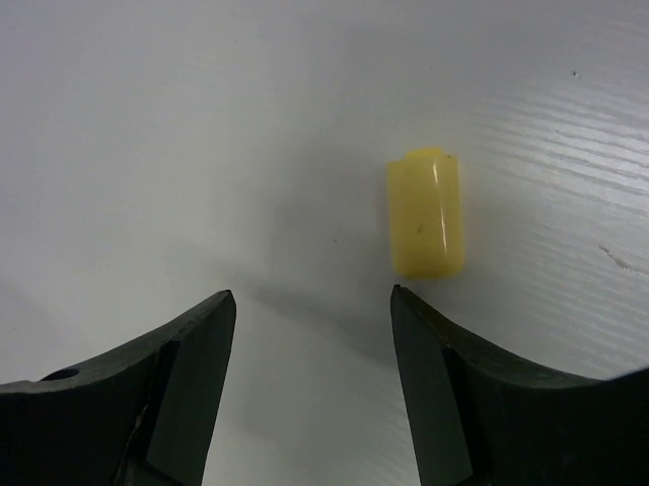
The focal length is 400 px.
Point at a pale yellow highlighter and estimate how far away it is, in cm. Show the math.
Position in the image: (427, 240)
Opposite edges: (421, 149), (429, 277)
Span in the image = √((429 - 421)² + (277 - 149)²) = 128 px
Real span ≈ 4.3 cm
Depth = focal length · real span / span in the image = 400 · 4.3 / 128 = 13.4 cm
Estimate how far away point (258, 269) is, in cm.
17.2
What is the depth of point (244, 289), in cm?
17.6
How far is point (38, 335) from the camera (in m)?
0.244
